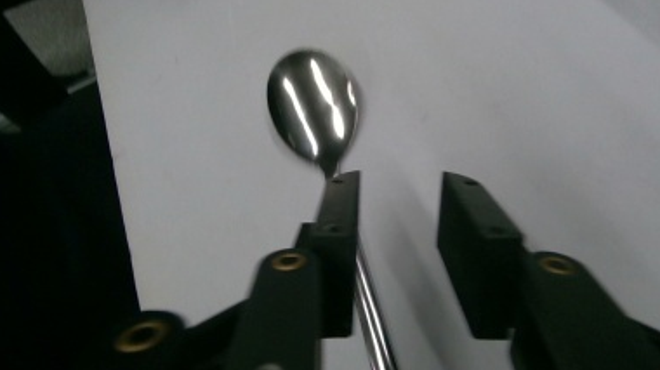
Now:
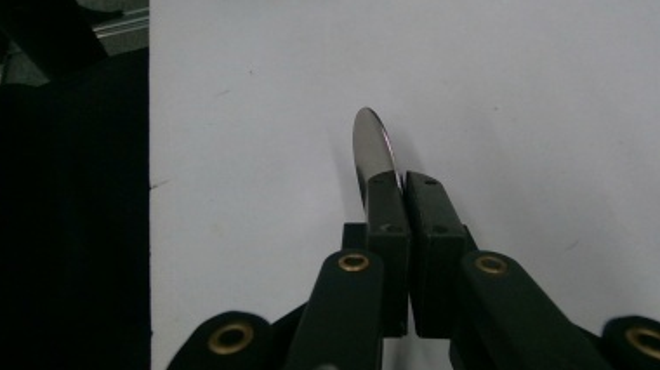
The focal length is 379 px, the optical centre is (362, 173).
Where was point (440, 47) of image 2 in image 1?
[316, 7]
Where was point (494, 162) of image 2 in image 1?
[363, 77]
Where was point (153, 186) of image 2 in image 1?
[115, 157]
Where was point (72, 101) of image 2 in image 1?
[46, 131]
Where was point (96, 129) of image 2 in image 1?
[71, 147]
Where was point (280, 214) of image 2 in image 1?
[211, 152]
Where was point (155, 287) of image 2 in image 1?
[128, 223]
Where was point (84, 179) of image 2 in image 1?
[68, 187]
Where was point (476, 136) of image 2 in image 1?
[349, 62]
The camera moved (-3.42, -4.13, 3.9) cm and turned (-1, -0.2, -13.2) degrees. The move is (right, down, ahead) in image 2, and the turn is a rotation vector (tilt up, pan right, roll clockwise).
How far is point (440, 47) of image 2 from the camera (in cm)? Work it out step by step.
Match in image 1: (316, 7)
Lens distortion: small
Without the rotation = (316, 7) rotated by (1, 0.2, 13.2) degrees = (357, -7)
Disparity in x = 357 - 440 = -83 px
Pixels from centre = 357 - 362 = -5 px
Depth = (focal length * move right - pixels from centre * move ahead) / disparity = (379 * (-3.42) - (-5) * 3.9) / (-83) = (-1296.18 - (-19.5)) / (-83) = -1276.68 / (-83) = 15.4 cm
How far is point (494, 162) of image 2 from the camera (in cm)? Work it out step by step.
Match in image 1: (363, 77)
Lens distortion: small
Without the rotation = (363, 77) rotated by (1, 0.2, 13.2) degrees = (387, 73)
Disparity in x = 387 - 494 = -107 px
Pixels from centre = 387 - 362 = 25 px
Depth = (focal length * move right - pixels from centre * move ahead) / disparity = (379 * (-3.42) - 25 * 3.9) / (-107) = (-1296.18 - 97.5) / (-107) = -1393.68 / (-107) = 13.0 cm
